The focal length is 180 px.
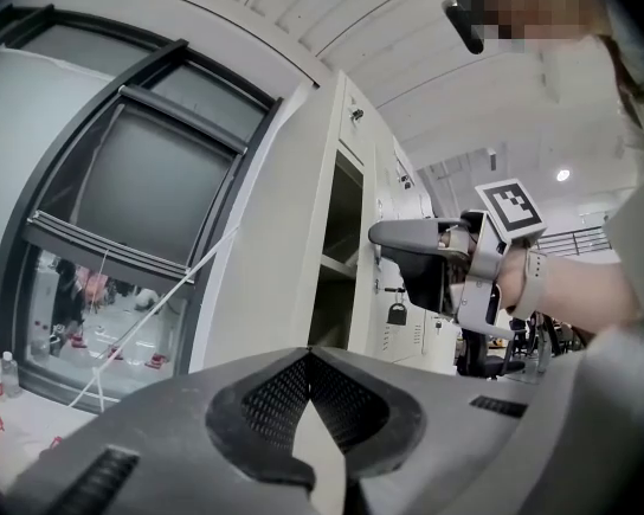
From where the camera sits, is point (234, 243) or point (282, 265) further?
point (234, 243)

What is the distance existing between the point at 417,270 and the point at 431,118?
6.761ft

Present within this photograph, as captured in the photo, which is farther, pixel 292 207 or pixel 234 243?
pixel 234 243

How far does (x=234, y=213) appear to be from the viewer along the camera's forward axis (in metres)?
0.78

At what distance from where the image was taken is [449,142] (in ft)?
4.49

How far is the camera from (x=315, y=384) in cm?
9.6

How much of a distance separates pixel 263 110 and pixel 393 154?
1293 mm

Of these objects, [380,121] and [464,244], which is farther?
[380,121]

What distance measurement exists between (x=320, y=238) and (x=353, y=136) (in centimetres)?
31.8

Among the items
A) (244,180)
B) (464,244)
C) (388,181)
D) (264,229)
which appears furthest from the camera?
(244,180)

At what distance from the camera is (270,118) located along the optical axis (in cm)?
108.6

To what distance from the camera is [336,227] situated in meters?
0.66

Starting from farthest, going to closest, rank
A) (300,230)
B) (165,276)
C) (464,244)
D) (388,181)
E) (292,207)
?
(165,276)
(388,181)
(292,207)
(300,230)
(464,244)

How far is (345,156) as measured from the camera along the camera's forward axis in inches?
14.22

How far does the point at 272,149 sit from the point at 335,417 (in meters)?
0.79

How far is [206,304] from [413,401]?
0.81 meters

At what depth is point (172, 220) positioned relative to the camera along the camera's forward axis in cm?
70.0

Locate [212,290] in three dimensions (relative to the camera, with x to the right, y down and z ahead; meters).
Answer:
(-0.452, 0.140, 0.659)

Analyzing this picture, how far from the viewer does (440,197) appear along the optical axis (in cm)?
499.3

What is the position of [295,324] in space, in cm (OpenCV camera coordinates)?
(-3.3, 8.7, 21.9)

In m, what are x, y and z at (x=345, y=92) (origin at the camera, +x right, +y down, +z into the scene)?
(0.080, -0.504, 0.432)

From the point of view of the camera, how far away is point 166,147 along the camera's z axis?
0.68 m

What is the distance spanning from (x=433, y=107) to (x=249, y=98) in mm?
1674
